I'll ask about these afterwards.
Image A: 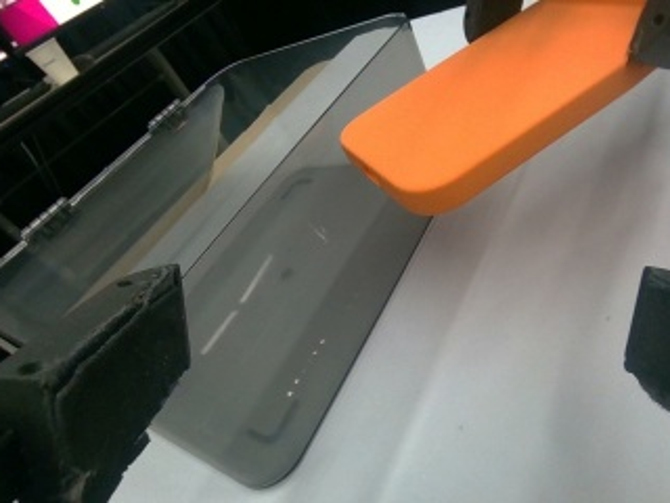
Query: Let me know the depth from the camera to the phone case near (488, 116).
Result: About 14.9 cm
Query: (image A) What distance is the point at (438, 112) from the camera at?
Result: About 16.5 cm
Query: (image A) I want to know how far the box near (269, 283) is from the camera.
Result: About 17.6 cm
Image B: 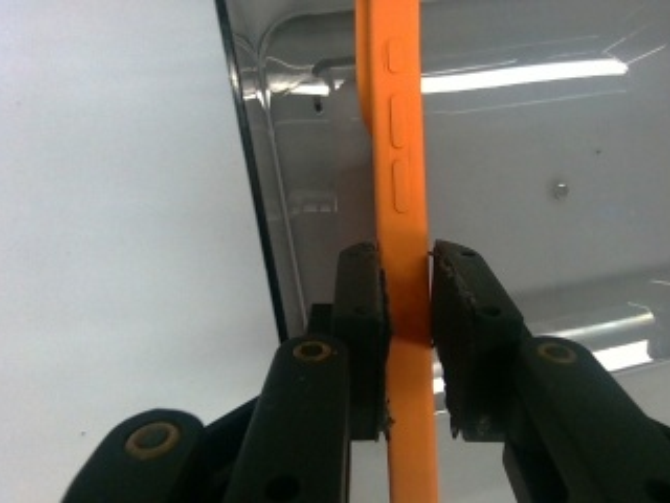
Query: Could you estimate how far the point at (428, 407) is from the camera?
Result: About 9.3 cm
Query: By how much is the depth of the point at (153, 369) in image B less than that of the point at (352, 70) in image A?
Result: 11.1 cm
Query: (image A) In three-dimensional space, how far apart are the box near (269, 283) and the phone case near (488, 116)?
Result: About 10.0 cm
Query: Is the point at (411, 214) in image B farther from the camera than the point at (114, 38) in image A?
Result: No
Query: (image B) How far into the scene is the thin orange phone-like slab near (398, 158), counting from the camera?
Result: About 9.1 cm
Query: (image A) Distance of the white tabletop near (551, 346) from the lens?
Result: About 17.8 cm
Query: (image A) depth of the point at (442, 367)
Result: About 19.6 cm
